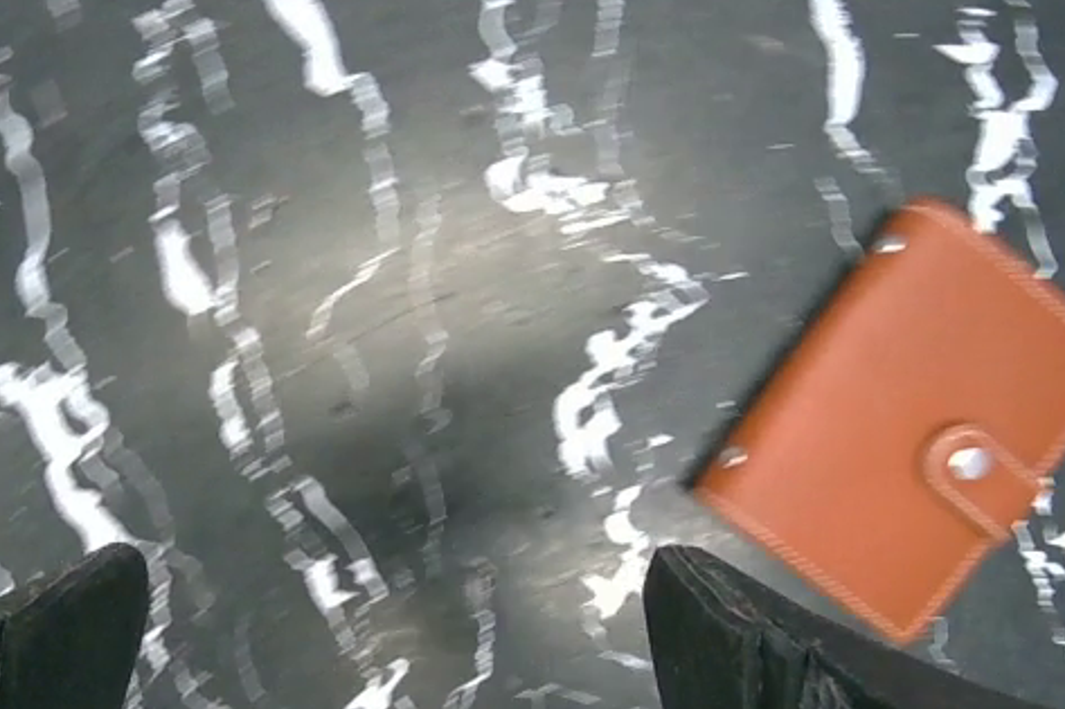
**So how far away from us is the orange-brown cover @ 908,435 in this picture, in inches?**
About 9.7 in.

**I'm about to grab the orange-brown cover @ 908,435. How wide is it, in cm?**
10.3 cm wide.

